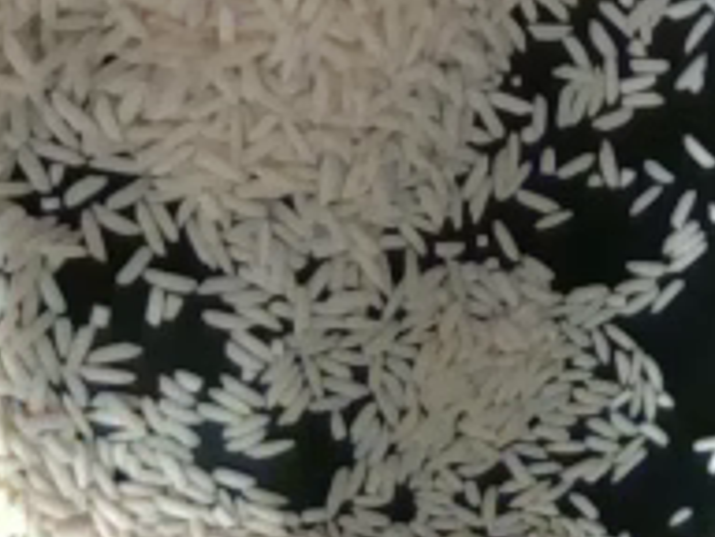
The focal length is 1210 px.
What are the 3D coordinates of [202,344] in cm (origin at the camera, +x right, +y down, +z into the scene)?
(-2.0, 1.0, 16.5)

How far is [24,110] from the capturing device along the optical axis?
153 millimetres

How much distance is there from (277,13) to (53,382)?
0.181ft

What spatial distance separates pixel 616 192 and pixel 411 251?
0.03 metres

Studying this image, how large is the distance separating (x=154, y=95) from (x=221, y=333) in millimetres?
32

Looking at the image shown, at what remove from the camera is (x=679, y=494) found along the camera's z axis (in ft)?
0.63

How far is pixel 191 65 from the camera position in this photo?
15.7 cm

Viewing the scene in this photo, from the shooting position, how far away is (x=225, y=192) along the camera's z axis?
16.1 centimetres

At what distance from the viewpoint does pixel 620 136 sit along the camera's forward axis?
17.5cm

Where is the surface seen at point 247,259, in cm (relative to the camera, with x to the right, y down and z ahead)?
(-1.4, -0.1, 16.4)

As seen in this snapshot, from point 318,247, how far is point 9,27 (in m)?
0.05

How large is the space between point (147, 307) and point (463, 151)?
48 mm

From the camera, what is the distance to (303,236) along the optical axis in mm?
165

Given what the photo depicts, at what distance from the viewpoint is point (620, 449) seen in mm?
188

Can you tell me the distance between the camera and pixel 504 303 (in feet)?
0.58

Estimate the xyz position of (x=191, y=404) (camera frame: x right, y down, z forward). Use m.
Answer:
(-0.022, 0.019, 0.166)

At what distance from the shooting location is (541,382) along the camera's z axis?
18.1 centimetres

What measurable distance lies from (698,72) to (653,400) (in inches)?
2.02
